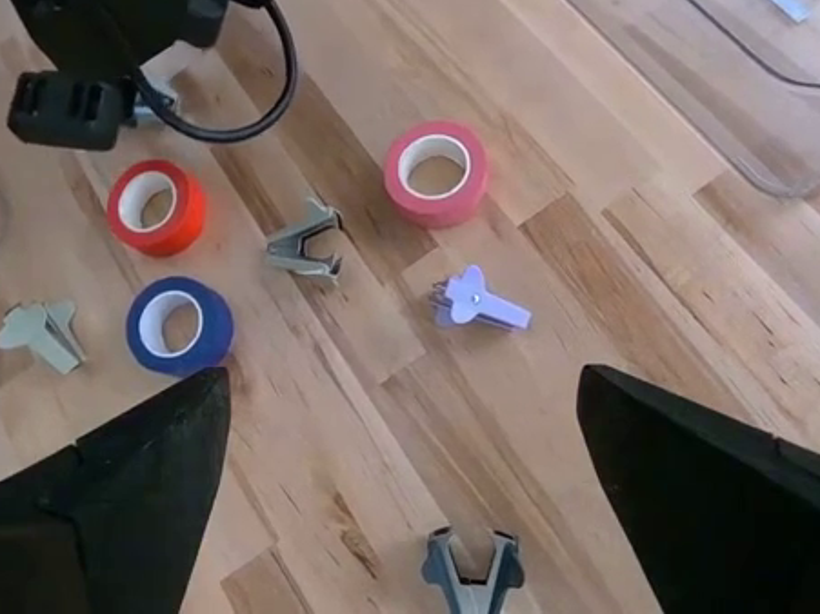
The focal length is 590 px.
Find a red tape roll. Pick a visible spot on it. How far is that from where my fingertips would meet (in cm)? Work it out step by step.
Where the fingertips would meet: pixel (414, 388), depth ≈ 10.9 cm
Red tape roll: pixel (439, 138), depth ≈ 36.4 cm
Ahead = object depth - fingertip depth = 36.4 - 10.9 = 25.5 cm
Right of the fingertips ≈ 4.0 cm
Down from the fingertips ≈ -11.1 cm
Straight-line distance = √(ahead² + right² + down²) = √(25.5² + 4.0² + (-11.1)²) = 28.1 cm
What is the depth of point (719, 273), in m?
0.331
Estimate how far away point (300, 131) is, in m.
0.411
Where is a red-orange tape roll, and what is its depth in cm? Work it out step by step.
Location: (155, 177)
Edges: (108, 207), (204, 207)
Span in the image = 204 - 108 = 96 px
Physical span ≈ 6.6 cm
Distance from the camera = focal length · physical span / span in the image = 590 · 6.6 / 96 = 40.6 cm
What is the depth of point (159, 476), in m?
0.076
